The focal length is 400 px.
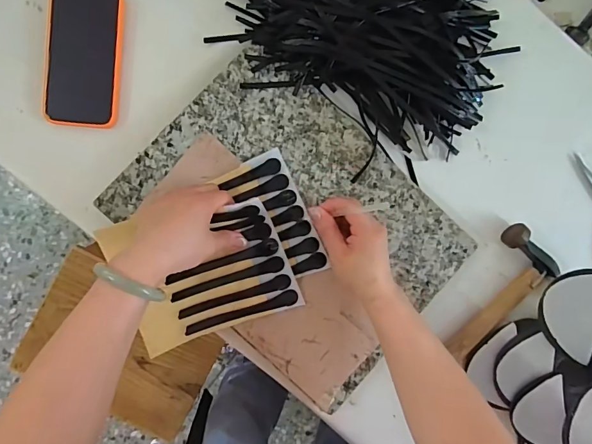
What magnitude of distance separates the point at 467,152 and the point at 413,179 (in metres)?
0.084

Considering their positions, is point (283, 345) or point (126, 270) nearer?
point (126, 270)

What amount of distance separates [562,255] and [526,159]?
0.141 m

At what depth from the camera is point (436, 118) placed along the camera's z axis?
493mm

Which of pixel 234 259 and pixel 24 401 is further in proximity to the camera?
pixel 234 259

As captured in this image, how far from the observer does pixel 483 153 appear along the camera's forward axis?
52.9 cm

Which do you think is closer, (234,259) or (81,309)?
(81,309)

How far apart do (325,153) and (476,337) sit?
12.02 inches

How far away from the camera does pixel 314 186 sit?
1.605 ft

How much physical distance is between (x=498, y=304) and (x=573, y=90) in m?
0.301

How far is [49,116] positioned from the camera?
483 millimetres

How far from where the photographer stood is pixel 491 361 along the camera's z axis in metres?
0.519

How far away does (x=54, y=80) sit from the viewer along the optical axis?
1.561 ft

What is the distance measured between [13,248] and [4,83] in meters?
0.870

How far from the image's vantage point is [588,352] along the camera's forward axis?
0.475 meters

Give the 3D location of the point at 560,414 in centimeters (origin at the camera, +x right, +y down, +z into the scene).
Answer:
(31.1, 22.5, 48.0)

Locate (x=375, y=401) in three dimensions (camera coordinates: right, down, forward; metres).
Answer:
(0.104, 0.231, 0.538)

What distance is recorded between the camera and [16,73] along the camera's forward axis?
0.475 m

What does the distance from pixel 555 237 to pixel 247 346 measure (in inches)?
17.04

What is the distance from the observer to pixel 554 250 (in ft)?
1.785

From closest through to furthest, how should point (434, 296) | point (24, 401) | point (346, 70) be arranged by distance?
point (24, 401), point (346, 70), point (434, 296)

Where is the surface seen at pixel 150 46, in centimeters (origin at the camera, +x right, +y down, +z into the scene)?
(-17.7, -21.5, 48.5)

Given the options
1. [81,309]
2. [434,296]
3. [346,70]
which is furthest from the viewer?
[434,296]
